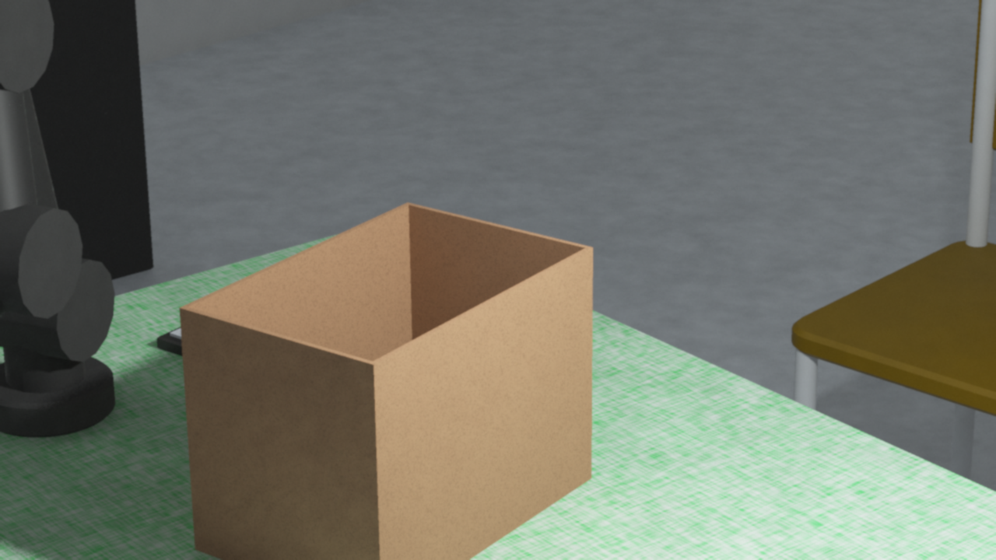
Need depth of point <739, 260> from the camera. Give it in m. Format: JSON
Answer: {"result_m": 4.39}
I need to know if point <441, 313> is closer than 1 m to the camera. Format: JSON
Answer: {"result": false}
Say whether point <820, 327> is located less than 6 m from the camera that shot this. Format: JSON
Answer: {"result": true}
